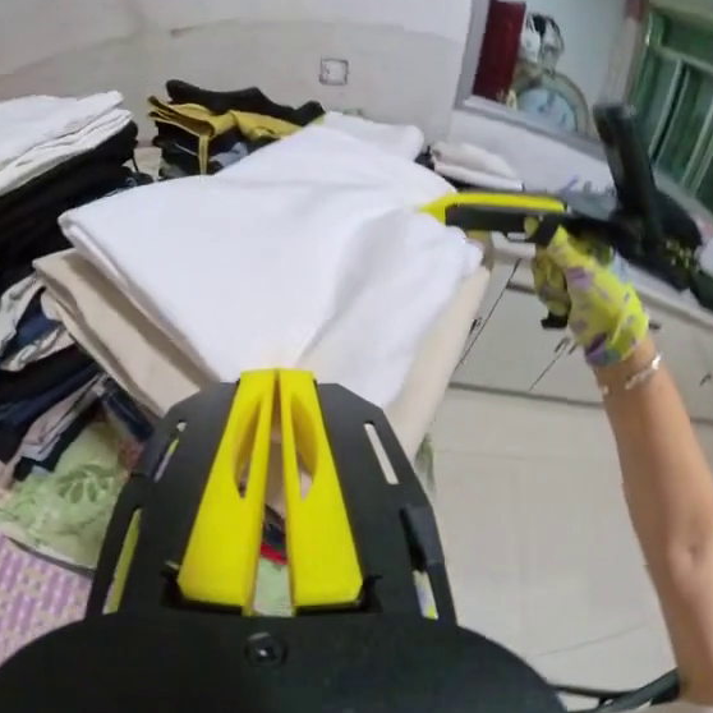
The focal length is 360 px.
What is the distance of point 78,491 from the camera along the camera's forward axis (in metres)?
0.295

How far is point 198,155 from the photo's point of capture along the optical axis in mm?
452

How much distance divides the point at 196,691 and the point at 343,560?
1.47 inches

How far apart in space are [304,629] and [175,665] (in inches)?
0.83

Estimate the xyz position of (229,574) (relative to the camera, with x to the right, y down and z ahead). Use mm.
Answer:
(-23, 42, 58)

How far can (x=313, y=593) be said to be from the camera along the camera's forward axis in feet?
0.191

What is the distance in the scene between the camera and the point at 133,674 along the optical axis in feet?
0.109

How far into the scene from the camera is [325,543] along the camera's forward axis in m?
0.068

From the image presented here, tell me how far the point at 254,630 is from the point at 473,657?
0.036m

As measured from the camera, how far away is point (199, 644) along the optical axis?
4.1 cm

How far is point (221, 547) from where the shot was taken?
0.203 ft

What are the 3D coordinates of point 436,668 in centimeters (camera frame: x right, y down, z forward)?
(1.5, 4.8, 4.4)

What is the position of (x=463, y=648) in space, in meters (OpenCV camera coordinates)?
(0.020, 0.047, 0.047)

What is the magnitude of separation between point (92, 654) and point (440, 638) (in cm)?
5.6

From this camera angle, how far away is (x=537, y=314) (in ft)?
3.748

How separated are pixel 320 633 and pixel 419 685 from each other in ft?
0.059

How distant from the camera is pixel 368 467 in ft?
0.284
